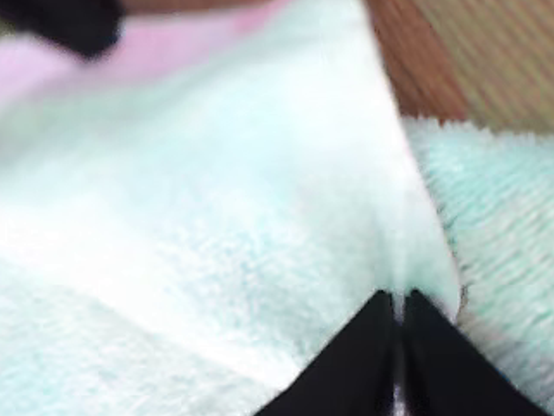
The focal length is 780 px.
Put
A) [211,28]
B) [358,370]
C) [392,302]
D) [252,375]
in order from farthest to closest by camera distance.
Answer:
[211,28], [252,375], [392,302], [358,370]

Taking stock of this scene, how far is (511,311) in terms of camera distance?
122 mm

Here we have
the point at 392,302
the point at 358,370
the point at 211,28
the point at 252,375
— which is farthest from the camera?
the point at 211,28

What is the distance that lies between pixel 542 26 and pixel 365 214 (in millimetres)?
46

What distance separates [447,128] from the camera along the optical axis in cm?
13.8

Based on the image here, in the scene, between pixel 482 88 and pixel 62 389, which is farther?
pixel 62 389

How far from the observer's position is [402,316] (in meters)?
0.118

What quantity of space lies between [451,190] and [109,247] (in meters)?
0.075

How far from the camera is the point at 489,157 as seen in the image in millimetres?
130

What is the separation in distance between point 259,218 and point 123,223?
3.3 cm

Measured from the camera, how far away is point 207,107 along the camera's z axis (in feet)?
0.538

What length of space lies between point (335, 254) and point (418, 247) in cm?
1.6

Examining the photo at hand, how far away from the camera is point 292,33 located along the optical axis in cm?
15.8

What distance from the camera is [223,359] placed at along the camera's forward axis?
152 millimetres

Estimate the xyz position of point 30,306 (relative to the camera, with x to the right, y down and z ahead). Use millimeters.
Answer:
(-54, 21, 186)

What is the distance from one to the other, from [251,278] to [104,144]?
5.2cm

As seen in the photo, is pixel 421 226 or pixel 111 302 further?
pixel 111 302

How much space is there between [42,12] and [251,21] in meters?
0.041

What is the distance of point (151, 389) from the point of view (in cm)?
16.1

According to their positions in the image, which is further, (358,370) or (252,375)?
(252,375)

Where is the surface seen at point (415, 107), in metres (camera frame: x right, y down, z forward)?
(0.026, -0.019, 0.143)

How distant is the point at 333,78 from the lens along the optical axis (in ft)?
0.487

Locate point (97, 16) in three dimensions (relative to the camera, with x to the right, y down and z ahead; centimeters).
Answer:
(-3.5, -3.8, 16.0)
